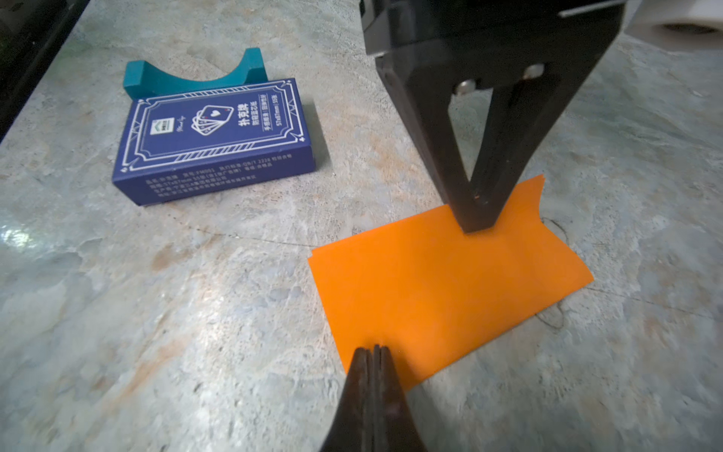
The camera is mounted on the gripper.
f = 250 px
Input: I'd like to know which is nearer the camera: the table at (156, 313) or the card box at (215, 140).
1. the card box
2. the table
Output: 2
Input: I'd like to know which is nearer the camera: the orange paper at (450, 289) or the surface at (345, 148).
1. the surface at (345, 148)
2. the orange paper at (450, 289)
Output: 2
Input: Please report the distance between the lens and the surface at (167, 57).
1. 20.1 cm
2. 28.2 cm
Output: 1
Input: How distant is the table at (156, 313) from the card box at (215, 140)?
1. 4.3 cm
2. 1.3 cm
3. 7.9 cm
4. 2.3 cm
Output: 3
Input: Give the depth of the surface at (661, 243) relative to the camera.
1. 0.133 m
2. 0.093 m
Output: 1
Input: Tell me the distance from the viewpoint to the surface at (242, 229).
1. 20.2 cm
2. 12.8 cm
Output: 2
